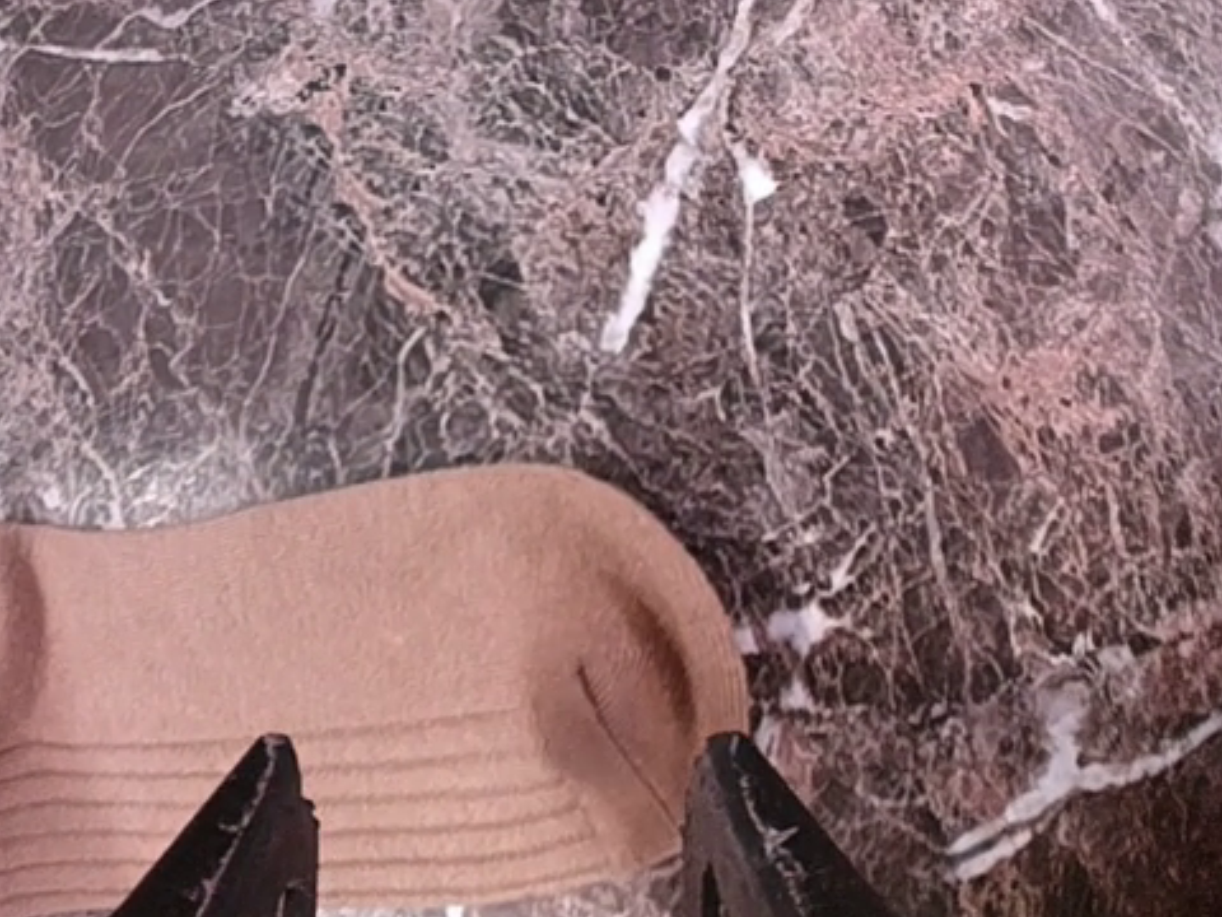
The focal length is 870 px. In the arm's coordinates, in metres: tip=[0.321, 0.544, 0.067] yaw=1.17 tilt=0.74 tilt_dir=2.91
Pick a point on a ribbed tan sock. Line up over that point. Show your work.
Ribbed tan sock: pixel (495, 661)
Spot straight below the gripper: (542, 776)
Error right in the image ≈ -0.007 m
Error up in the image ≈ 0.020 m
Image right, in the arm's axes = (cos(yaw), sin(yaw)) = (cos(1.17), sin(1.17)) = (0.390, 0.921)
Image up, in the arm's axes = (-sin(yaw), cos(yaw)) = (-0.921, 0.390)
Move = error right × image right + error up × image up = -0.007 × (0.390, 0.921) + 0.020 × (-0.921, 0.390) = (-0.021, 0.001) m
Target = tip + move = (0.321, 0.544) + (-0.021, 0.001) = (0.300, 0.545) m
Distance to move = √((-0.021)² + 0.001²) = 0.021 m
Lined up to begin with (within 0.02 m)? 0.021 ≥ 0.02, so no
